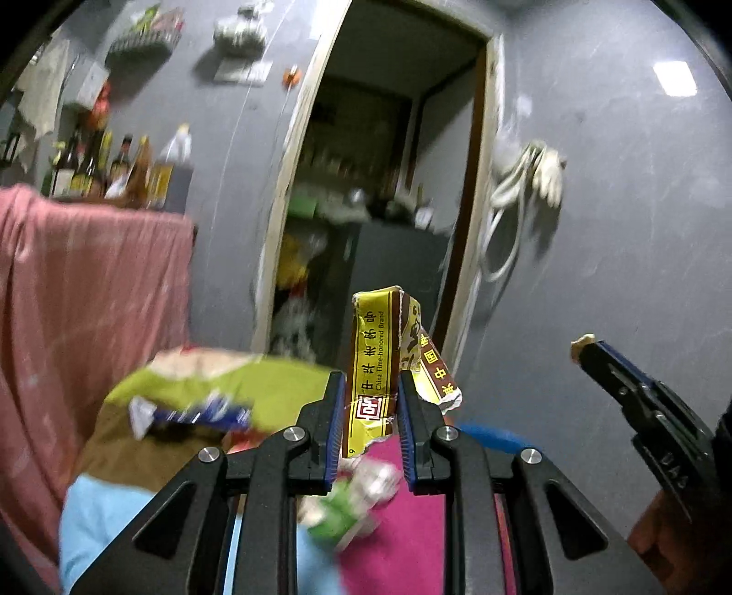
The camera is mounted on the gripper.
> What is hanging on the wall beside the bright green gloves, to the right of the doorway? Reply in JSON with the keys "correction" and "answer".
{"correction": "The gloves are white, not bright green", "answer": "a coiled pale hose or cable"}
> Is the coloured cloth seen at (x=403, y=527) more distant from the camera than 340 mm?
no
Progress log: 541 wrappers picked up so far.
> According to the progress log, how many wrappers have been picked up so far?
The log says 541 wrappers have been picked up so far.
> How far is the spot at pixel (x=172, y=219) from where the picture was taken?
roughly 456 mm
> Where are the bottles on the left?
On a shelf against the wall
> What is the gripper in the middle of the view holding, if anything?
It is holding a torn yellow and brown wrapper with Chinese writing on it.
